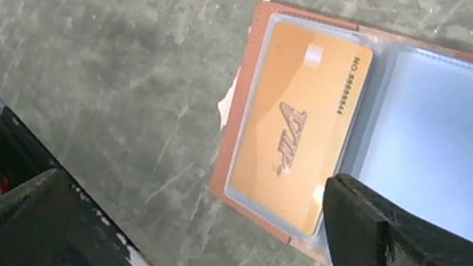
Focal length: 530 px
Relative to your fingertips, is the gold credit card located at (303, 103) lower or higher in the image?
higher

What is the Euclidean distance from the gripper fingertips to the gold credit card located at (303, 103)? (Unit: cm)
about 9.8 cm

